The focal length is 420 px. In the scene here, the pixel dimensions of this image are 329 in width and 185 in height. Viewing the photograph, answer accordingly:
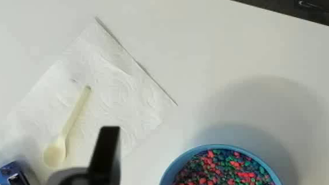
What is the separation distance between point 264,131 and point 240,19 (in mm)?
160

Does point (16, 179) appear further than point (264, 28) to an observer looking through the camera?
Yes

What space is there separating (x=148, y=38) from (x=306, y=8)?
779 millimetres

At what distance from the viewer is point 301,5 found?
49.07 inches

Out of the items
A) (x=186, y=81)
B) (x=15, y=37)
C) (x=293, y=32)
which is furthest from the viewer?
(x=15, y=37)

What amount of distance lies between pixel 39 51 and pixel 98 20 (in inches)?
4.35

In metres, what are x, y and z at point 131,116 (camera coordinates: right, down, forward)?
(-0.050, 0.037, 0.643)

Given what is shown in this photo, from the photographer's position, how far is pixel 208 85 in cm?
61.0

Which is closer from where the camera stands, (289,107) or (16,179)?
(289,107)

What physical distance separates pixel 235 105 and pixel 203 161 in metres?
0.091

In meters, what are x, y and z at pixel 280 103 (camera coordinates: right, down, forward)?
(0.161, 0.015, 0.591)

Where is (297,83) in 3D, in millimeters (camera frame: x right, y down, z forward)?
(181, -13, 582)

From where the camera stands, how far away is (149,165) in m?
0.650

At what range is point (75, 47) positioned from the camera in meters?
0.646

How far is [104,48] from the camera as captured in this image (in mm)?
636

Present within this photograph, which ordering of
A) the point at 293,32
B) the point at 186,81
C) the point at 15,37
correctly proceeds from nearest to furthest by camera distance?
the point at 293,32, the point at 186,81, the point at 15,37

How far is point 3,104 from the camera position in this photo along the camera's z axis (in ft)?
2.272

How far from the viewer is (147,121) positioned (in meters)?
0.639

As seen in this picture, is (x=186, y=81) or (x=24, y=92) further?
(x=24, y=92)

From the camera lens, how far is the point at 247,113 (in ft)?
1.980

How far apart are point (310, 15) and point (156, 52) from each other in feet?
2.554

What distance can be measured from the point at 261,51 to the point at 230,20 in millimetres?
59

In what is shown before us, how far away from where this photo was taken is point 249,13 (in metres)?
0.582
